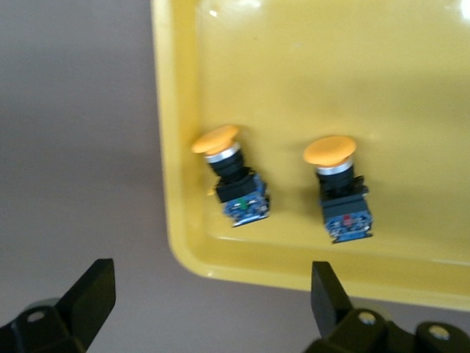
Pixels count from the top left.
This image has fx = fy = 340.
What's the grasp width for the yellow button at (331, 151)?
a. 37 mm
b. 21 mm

a

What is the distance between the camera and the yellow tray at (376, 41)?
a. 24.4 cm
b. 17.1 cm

a

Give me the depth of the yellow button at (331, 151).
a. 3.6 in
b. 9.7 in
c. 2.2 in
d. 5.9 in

b

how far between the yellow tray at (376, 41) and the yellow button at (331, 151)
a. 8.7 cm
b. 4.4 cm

a

